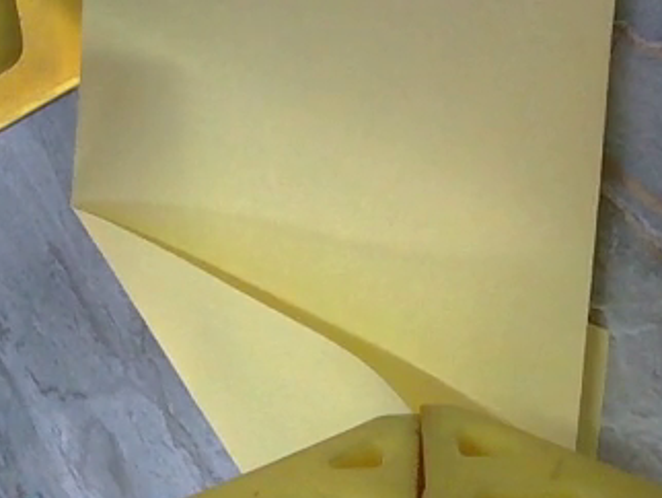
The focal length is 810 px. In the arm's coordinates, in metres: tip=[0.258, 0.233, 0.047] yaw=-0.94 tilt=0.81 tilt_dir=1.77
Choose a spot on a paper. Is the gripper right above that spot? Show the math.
Paper: at (371, 1)
Going straight down, the gripper lands at: (573, 365)
Gap right in the picture ≈ -0.034 m
Gap up in the picture ≈ 0.053 m
Picture right, in the arm's axes = (cos(yaw), sin(yaw)) = (cos(-0.94), sin(-0.94)) = (0.590, -0.808)
Picture up, in the arm's axes = (-sin(yaw), cos(yaw)) = (0.808, 0.590)
Move = gap right · picture right + gap up · picture up = -0.034 · (0.590, -0.808) + 0.053 · (0.808, 0.590) = (0.023, 0.059) m
Goal = tip + move = (0.258, 0.233) + (0.023, 0.059) = (0.281, 0.292) m
Length of the move = √(0.023² + 0.059²) = 0.063 m
Lined up (within 0.02 m)? 0.063 ≥ 0.02, so no
